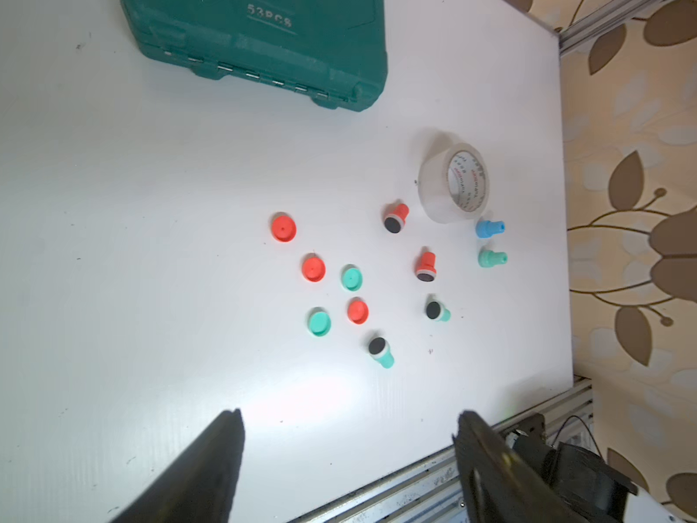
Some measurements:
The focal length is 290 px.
Which half of the picture (left or right) would you mask so that the blue stamp at 489,229 disappears?
Answer:
Right
Turning the camera which way, right or left, would succeed in moving the teal stamp at 491,258 toward the centre of the frame?
Answer:
Right
If this photo were rotated 180 degrees, would the blue stamp at 489,229 end up right of centre?
Answer:
No
Would the teal stamp at 491,258 have to move rightward in the picture to reach its centre?
Answer:
No
